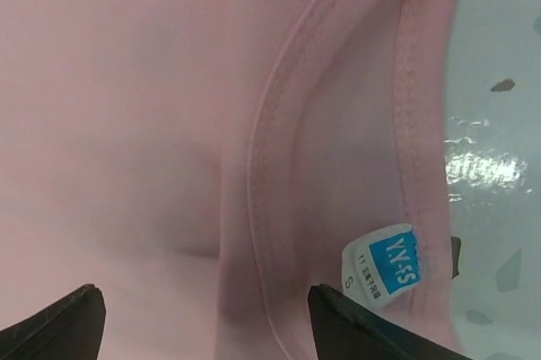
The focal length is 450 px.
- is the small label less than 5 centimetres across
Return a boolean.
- true
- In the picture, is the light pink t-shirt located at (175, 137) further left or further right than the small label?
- left
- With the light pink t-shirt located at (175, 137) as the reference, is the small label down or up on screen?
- down
